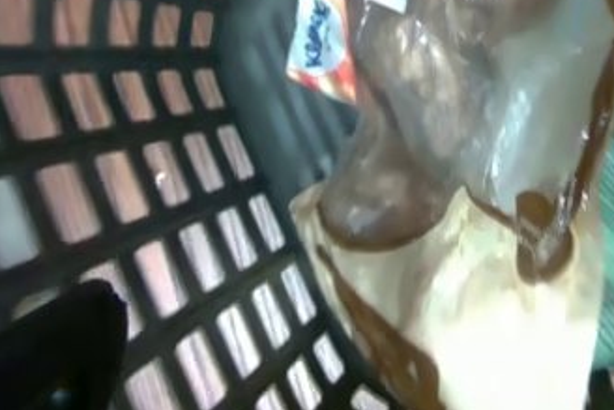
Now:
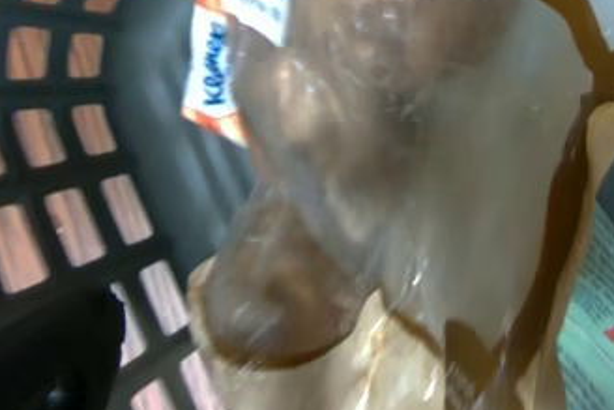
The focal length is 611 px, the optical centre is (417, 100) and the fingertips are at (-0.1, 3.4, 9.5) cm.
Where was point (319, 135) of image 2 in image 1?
[427, 74]
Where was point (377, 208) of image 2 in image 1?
[463, 128]
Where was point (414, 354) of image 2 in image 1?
[491, 227]
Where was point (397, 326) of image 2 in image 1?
[478, 209]
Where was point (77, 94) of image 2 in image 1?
[194, 60]
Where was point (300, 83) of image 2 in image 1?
[416, 38]
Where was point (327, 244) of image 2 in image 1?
[421, 159]
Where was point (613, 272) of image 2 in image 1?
out of view
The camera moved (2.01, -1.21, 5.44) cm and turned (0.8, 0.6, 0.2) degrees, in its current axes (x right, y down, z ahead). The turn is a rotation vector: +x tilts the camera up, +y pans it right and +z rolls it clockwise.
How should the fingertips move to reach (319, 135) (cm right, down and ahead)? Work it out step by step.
In image 1: (427, 74)
Lens distortion: small
Without the rotation = (427, 74) rotated by (-0.8, -0.6, -0.2) degrees = (421, 83)
Shift in x = 421 - 319 = 102 px
Pixels from centre = 421 - 417 = 4 px
Depth = (focal length * move right - pixels from centre * move ahead) / shift = (611 * 2.01 - 4 * 5.44) / 102 = (1228.11 - 21.76) / 102 = 1206.35 / 102 = 11.8 cm
Right of the camera = (x - centre x) * depth / focal length = (319 - 417) * 11.8 / 611 = -1.9 cm
Down from the camera = (y - centre y) * depth / focal length = (135 - 100) * 11.8 / 611 = 0.7 cm
From the fingertips = (right, down, depth) - fingertips = (-1.9, 0.7, 11.8) - (-0.1, 3.4, 9.5) = (-1.8, -2.7, 2.3) cm
Between the fingers? no
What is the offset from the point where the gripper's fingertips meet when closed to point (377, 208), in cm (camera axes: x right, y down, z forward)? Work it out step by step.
In image 1: (463, 128)
Lens distortion: small
Without the rotation = (463, 128) rotated by (-0.8, -0.6, -0.2) degrees = (457, 136)
Shift in x = 457 - 377 = 80 px
Pixels from centre = 457 - 417 = 40 px
Depth = (focal length * move right - pixels from centre * move ahead) / shift = (611 * 2.01 - 40 * 5.44) / 80 = (1228.11 - 217.6) / 80 = 1010.51 / 80 = 12.6 cm
Right of the camera = (x - centre x) * depth / focal length = (377 - 417) * 12.6 / 611 = -0.8 cm
Down from the camera = (y - centre y) * depth / focal length = (208 - 100) * 12.6 / 611 = 2.2 cm
From the fingertips = (right, down, depth) - fingertips = (-0.8, 2.2, 12.6) - (-0.1, 3.4, 9.5) = (-0.7, -1.2, 3.1) cm
Between the fingers? no
